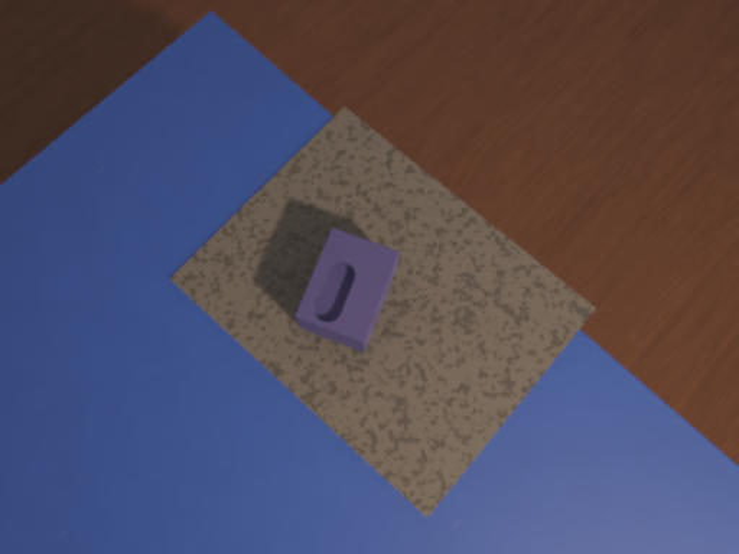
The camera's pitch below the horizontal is 75 deg.
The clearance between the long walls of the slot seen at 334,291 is 32 mm.
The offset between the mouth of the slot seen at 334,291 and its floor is 13 mm.
